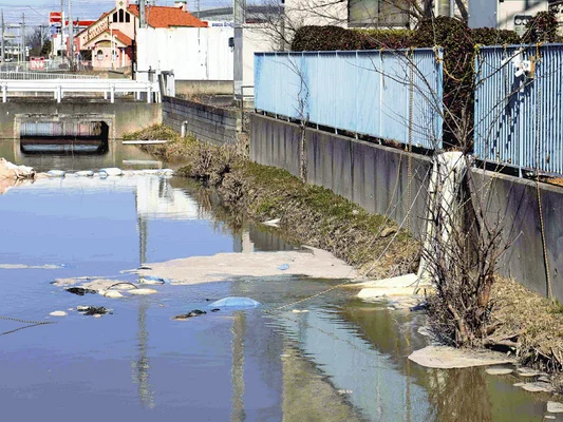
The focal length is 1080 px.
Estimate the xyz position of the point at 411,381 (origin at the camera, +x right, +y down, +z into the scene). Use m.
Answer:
(1.12, 1.47, 9.28)

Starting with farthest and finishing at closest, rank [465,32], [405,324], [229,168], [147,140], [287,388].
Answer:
1. [147,140]
2. [229,168]
3. [465,32]
4. [405,324]
5. [287,388]

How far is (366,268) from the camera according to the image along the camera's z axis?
45.5 feet

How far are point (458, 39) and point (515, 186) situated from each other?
3.49m

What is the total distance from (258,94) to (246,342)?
1656 centimetres

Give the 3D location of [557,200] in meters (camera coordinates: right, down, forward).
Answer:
(2.51, -0.09, 9.80)

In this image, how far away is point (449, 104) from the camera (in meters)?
13.6

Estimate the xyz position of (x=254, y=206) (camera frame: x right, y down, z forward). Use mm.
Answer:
(-527, -91, 20687)

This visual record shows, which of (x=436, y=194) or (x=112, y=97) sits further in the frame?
(x=112, y=97)

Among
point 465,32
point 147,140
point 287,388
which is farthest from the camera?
point 147,140

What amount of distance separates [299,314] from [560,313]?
3.25 m

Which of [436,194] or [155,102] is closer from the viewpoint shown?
[436,194]

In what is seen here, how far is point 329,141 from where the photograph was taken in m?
18.7

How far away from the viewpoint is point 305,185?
20063 mm

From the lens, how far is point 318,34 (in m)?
23.3

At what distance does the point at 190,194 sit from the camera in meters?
24.3

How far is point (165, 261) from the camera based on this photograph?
609 inches

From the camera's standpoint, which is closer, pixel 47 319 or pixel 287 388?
pixel 287 388

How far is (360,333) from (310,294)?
6.44ft

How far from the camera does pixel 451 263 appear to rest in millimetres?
9924

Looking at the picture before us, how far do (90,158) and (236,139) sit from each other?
306 inches

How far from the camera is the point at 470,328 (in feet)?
32.2

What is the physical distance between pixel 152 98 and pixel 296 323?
1230 inches
